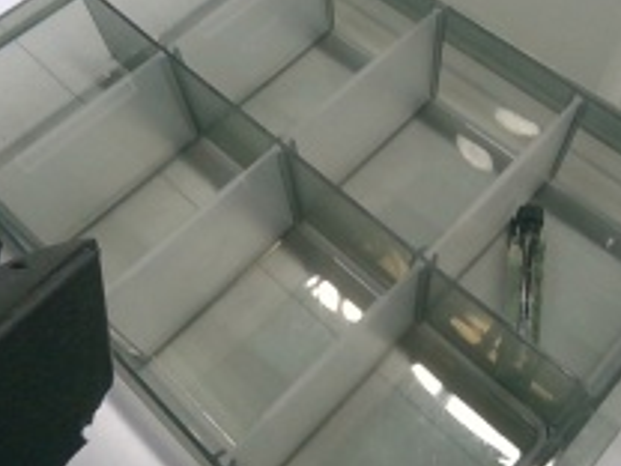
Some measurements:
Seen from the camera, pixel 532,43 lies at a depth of 23 cm.
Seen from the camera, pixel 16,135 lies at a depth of 22 cm.
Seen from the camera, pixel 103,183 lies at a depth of 20 cm.
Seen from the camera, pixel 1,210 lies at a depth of 17 cm.
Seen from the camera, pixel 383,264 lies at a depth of 17 cm.
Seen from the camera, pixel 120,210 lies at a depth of 21 cm.
